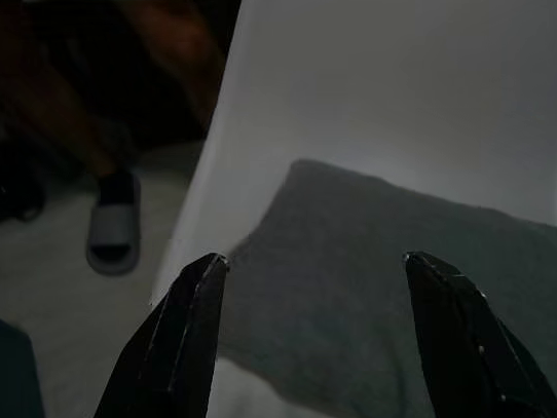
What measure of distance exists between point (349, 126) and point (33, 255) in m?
0.76

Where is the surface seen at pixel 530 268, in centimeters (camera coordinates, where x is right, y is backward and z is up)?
(20.9, -34.3, -4.9)

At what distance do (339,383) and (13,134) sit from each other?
1010 millimetres

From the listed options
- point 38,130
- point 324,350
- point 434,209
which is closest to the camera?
point 324,350

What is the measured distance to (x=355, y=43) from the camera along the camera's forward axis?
18.50 inches

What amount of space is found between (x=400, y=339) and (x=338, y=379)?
5.4cm

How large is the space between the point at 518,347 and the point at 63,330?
3.029 feet

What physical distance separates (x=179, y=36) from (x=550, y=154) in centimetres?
48.5

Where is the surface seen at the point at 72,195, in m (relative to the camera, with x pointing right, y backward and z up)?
(-0.478, -0.985, 0.031)

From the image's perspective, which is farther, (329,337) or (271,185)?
(271,185)

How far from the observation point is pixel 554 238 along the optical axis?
1.205ft

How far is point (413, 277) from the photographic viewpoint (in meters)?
0.11

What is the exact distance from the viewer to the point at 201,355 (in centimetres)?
8.7

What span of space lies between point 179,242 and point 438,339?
0.40 meters

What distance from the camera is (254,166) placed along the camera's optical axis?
1.686 ft

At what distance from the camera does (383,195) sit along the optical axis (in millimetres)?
416

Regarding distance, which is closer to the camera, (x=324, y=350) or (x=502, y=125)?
(x=324, y=350)

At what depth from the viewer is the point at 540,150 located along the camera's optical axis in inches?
18.58

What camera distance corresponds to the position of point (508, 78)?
45.3cm

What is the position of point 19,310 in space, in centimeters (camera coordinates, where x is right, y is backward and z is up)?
(-52.5, -85.3, -20.6)

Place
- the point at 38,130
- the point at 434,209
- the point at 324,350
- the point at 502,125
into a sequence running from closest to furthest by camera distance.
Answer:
the point at 324,350
the point at 434,209
the point at 502,125
the point at 38,130

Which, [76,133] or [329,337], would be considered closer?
[329,337]

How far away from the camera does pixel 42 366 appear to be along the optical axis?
2.632ft
